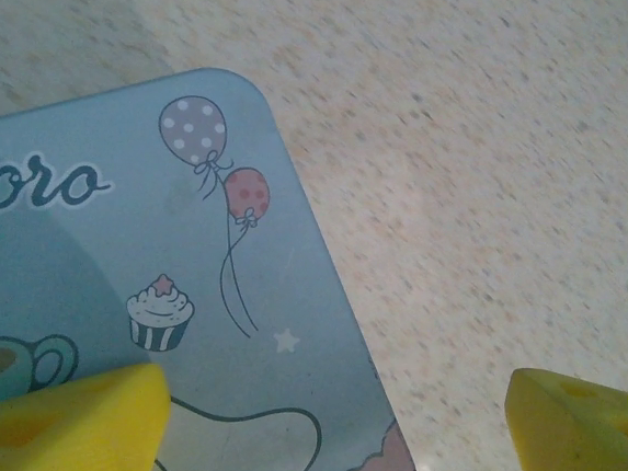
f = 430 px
lens-to-point (288, 242) distance (cm): 10.5
measured depth of the pastel tin located at (143, 245) (cm): 9.5
deeper object, point (516, 139) vs point (579, 426): point (516, 139)
more distant of point (296, 284) / point (516, 115): point (516, 115)
point (153, 105) z-depth (cm): 10.0
distance point (153, 105) to the pastel tin located at (143, 245) (cm): 3.3
depth to point (362, 428) (cm): 10.4
